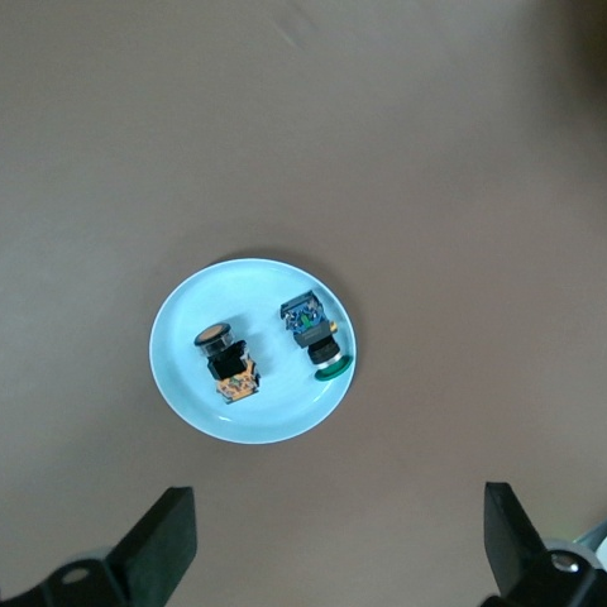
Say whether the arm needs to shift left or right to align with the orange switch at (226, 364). left
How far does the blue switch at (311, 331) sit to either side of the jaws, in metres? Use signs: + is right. -0.045
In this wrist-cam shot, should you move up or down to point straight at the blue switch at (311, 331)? up
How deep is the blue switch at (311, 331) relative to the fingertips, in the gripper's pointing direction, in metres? 0.274
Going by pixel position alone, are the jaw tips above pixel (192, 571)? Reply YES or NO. YES
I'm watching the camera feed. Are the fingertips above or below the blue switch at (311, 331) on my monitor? below
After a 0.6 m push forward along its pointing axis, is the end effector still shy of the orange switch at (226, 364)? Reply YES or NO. NO
